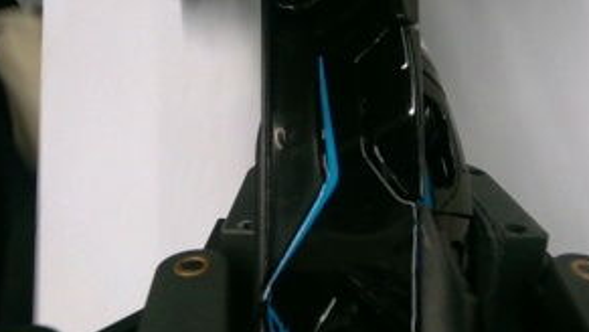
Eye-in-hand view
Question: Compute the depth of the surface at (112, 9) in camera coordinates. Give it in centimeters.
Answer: approximately 16.6 cm

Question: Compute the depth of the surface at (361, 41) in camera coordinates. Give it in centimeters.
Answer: approximately 7.8 cm

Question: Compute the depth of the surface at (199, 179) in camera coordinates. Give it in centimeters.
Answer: approximately 14.0 cm

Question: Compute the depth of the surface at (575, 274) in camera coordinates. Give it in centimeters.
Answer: approximately 6.4 cm

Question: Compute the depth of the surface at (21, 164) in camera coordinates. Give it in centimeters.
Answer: approximately 24.3 cm

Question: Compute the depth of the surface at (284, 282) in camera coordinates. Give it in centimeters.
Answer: approximately 6.9 cm

